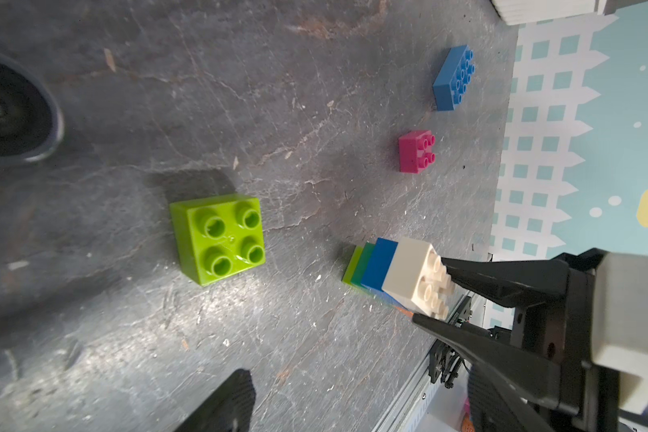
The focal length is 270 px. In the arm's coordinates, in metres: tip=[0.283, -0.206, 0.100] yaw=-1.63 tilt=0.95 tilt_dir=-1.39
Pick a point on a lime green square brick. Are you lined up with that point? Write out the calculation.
Lime green square brick: pixel (216, 224)
Going straight down, the gripper lands at: (226, 305)
Offset right in the picture: about -0.010 m
Offset up in the picture: about 0.048 m
Picture right, in the arm's axes = (cos(yaw), sin(yaw)) = (cos(-1.63), sin(-1.63)) = (-0.059, -0.998)
Picture up, in the arm's axes = (-sin(yaw), cos(yaw)) = (0.998, -0.059)
Move = offset right * picture right + offset up * picture up = -0.010 * (-0.059, -0.998) + 0.048 * (0.998, -0.059) = (0.048, 0.007) m
Target = tip + move = (0.283, -0.206) + (0.048, 0.007) = (0.331, -0.199) m
Distance to move = sqrt(0.048^2 + 0.007^2) = 0.049 m
Lined up (within 0.02 m)? 0.049 >= 0.02, so no
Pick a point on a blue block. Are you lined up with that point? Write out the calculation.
Blue block: pixel (457, 71)
Going straight down, the gripper lands at: (226, 305)
Offset right in the picture: about 0.262 m
Offset up in the picture: about 0.155 m
Picture right, in the arm's axes = (cos(yaw), sin(yaw)) = (cos(-1.63), sin(-1.63)) = (-0.059, -0.998)
Picture up, in the arm's axes = (-sin(yaw), cos(yaw)) = (0.998, -0.059)
Move = offset right * picture right + offset up * picture up = 0.262 * (-0.059, -0.998) + 0.155 * (0.998, -0.059) = (0.139, -0.271) m
Target = tip + move = (0.283, -0.206) + (0.139, -0.271) = (0.422, -0.477) m
Distance to move = sqrt(0.139^2 + (-0.271)^2) = 0.305 m
Lined up (within 0.02 m)? 0.305 >= 0.02, so no
